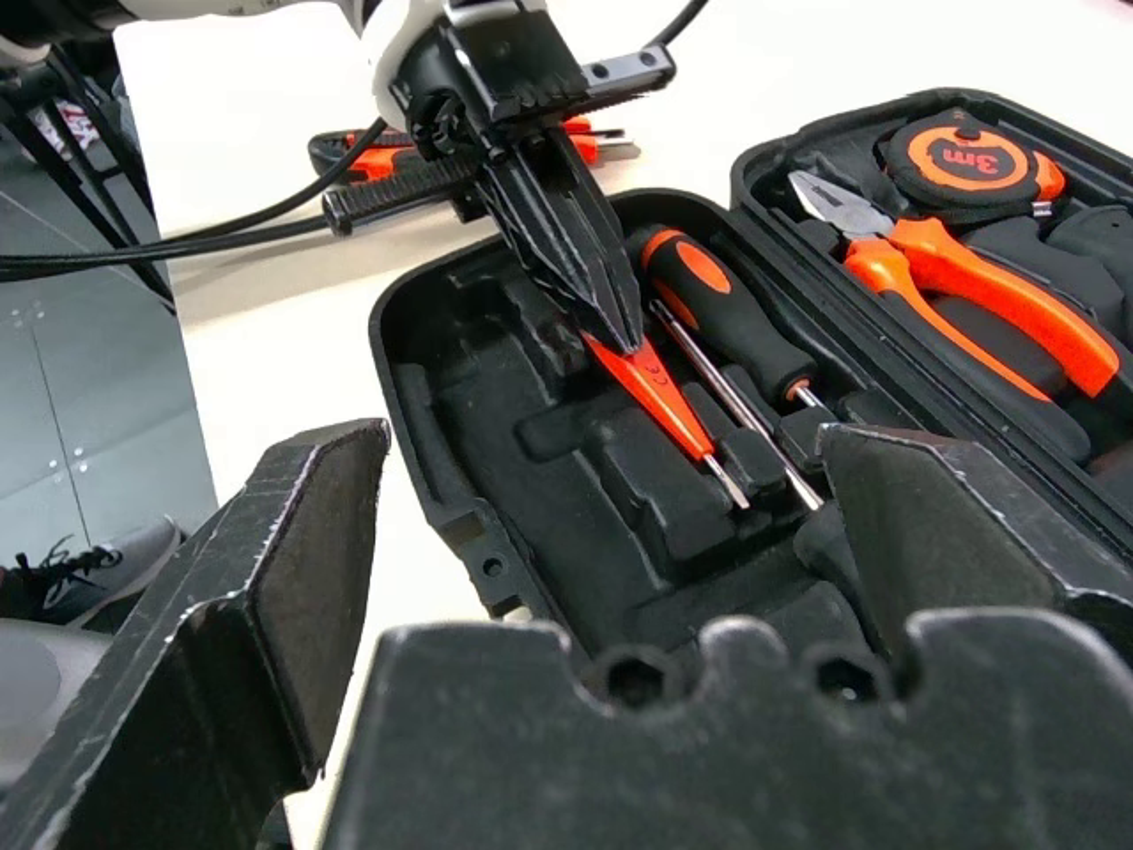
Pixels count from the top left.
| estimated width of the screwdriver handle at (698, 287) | 2.1 cm |
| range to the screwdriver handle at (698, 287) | 24.1 cm |
